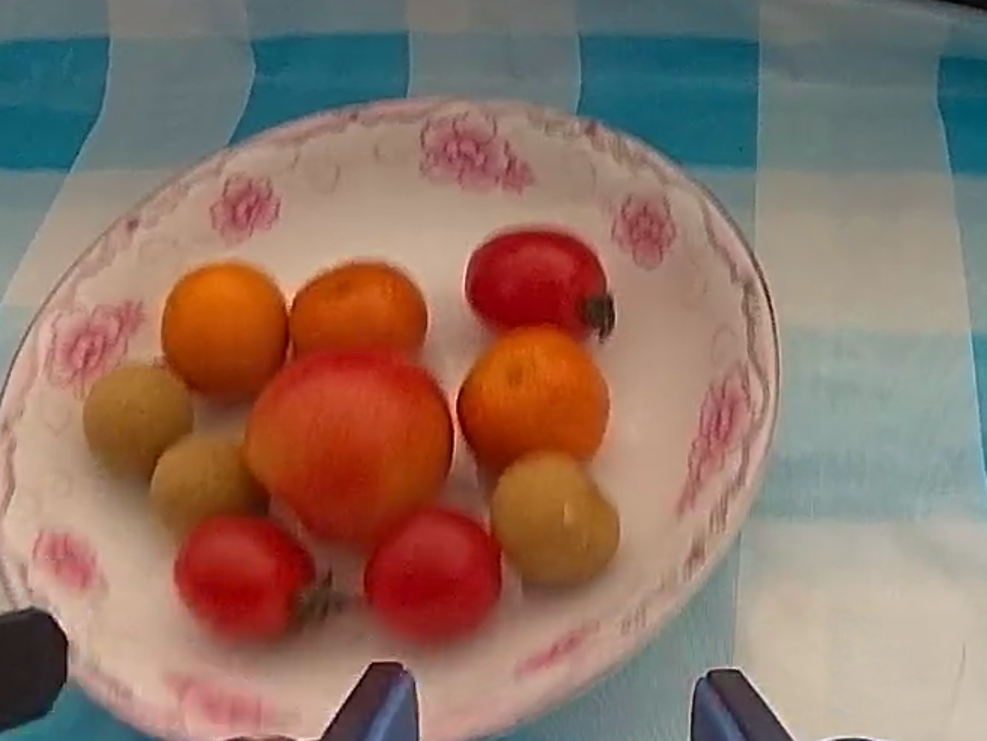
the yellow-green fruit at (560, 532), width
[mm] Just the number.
23
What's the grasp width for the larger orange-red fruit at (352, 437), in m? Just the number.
0.042
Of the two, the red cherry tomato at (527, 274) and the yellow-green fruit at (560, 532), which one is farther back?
red cherry tomato
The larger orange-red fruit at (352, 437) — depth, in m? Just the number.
0.224
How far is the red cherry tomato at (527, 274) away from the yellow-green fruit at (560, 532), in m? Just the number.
0.067
